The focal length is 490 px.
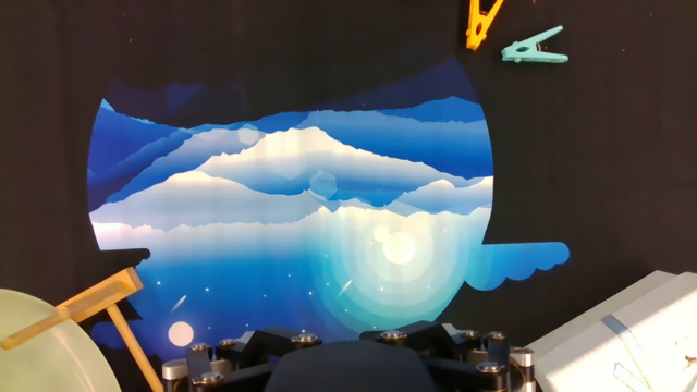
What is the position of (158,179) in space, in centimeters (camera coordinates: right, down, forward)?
(-17.4, -2.1, 44.0)

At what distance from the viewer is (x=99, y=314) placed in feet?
1.442

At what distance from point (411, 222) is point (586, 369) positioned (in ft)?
0.590

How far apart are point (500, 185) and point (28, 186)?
42.2cm

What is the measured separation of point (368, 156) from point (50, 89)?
288 millimetres

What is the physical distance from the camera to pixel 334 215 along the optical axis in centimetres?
44.4

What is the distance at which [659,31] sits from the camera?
1.464ft

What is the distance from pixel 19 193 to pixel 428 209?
1.199ft

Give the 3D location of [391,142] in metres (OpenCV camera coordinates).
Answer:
(0.035, -0.055, 0.444)

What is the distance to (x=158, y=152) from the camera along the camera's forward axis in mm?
440

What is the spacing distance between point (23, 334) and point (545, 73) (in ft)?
1.540

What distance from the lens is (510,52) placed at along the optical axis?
43.4 centimetres

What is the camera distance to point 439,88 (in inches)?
17.48

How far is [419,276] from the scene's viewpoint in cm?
44.8

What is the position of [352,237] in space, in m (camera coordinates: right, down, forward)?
(0.000, 0.032, 0.445)

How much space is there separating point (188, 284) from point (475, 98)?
308mm

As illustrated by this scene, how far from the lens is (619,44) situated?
44.6 cm

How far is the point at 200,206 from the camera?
44.2 centimetres
